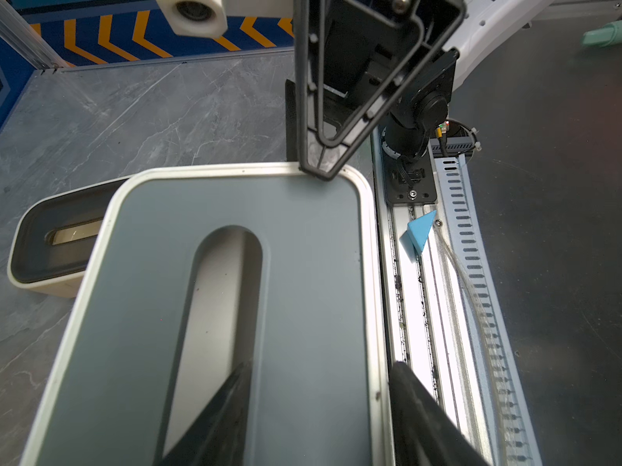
Q1. What's the depth of pixel (373, 386) in this frame in millimeters? Roughly is fine.
A1. 87 mm

Q2. Checking: how far is pixel (257, 292) from the rail at pixel (414, 306) in millimeters? Roughly is fine.
A2. 267 mm

Q3. What distance separates the rail at pixel (414, 306) from the camera in millimeters? Roughly is fine.
A3. 321 mm

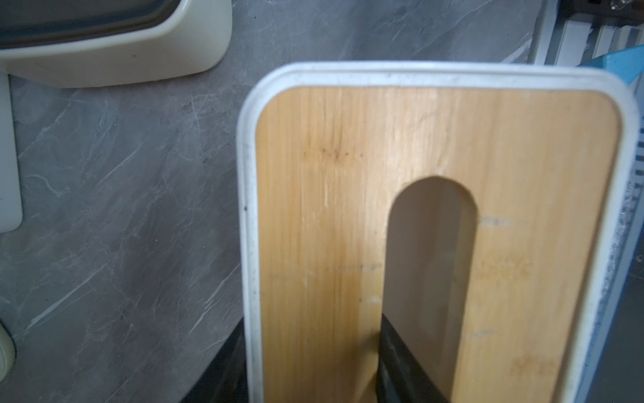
Q4. What's the depth of pixel (260, 48) in this frame in millimeters? Roughly is fine.
A4. 208 mm

Q5. Checking: how far is the bamboo-lidded tissue box at pixel (314, 210) from pixel (260, 48) in millimeters? Roughly is fine.
A5. 198 mm

Q6. What distance separates pixel (548, 53) from the camera in millimeters? Roughly is fine.
A6. 195 mm

